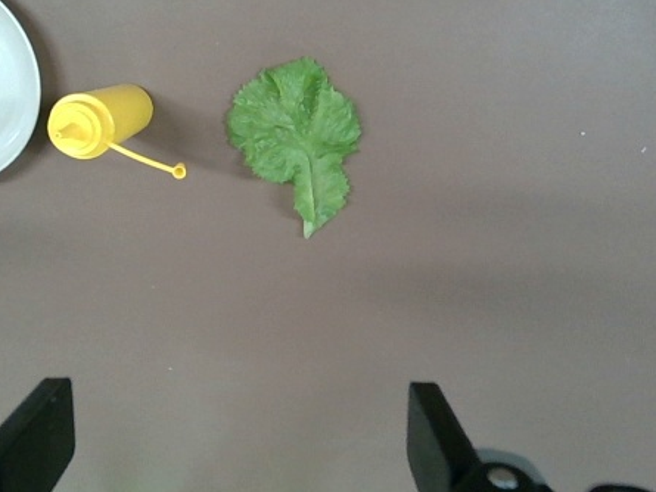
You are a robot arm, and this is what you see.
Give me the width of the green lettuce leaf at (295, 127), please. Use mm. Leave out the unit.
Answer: 109
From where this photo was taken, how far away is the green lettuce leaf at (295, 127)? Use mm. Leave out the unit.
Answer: 531
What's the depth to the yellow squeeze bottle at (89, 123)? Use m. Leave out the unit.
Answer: 0.399
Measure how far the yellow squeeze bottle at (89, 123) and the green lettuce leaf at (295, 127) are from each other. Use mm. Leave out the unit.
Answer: 198
